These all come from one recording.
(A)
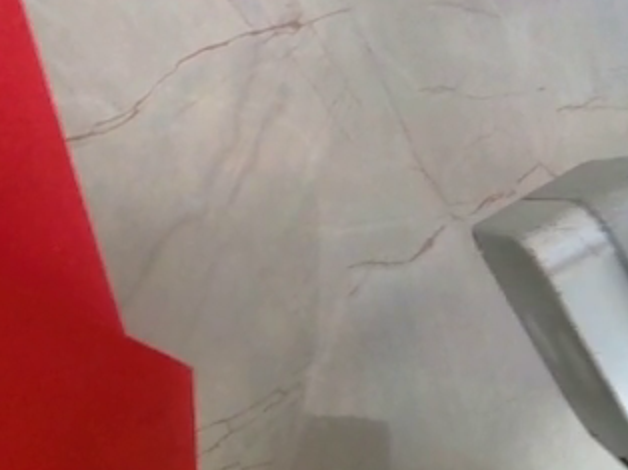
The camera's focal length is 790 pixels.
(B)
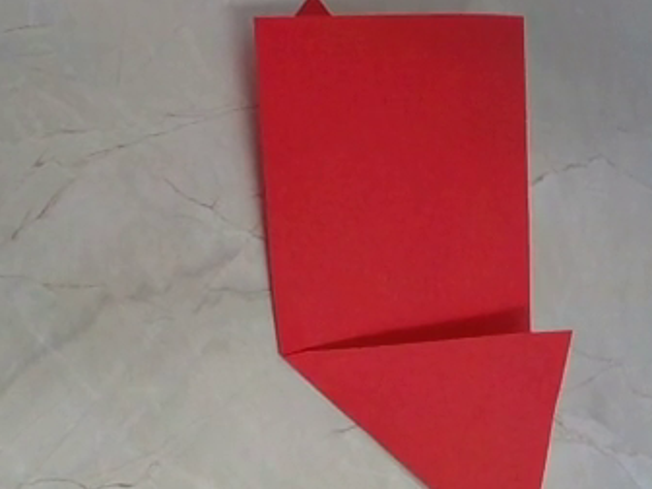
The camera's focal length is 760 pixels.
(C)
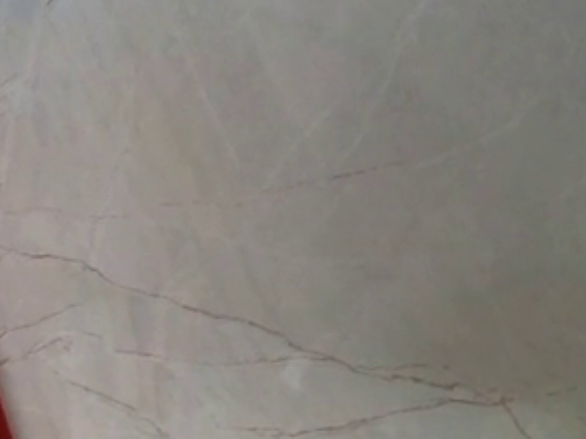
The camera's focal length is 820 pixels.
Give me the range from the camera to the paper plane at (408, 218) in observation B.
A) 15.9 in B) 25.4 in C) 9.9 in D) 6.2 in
C)
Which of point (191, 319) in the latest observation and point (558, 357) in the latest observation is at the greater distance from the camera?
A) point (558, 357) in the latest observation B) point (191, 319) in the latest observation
B)
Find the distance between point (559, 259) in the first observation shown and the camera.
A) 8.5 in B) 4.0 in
B)
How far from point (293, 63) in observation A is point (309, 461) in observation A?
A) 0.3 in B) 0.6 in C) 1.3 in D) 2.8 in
D)
